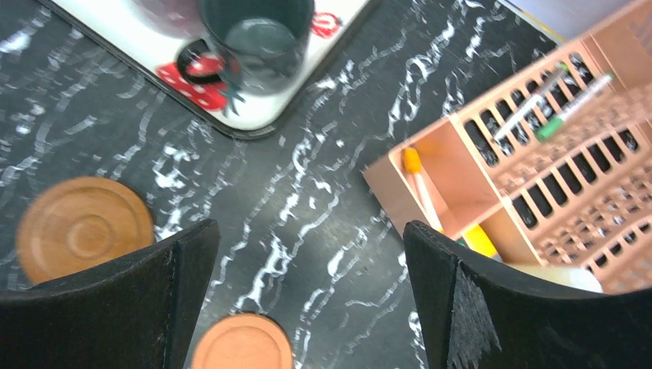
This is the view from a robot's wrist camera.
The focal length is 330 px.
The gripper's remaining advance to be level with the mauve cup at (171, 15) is 248 millimetres.
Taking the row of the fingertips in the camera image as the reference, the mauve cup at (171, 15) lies above it.
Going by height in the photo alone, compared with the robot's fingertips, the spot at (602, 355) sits lower.
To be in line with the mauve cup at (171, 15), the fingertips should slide 137 millimetres left.
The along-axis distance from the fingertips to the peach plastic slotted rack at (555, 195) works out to 146 millimetres.
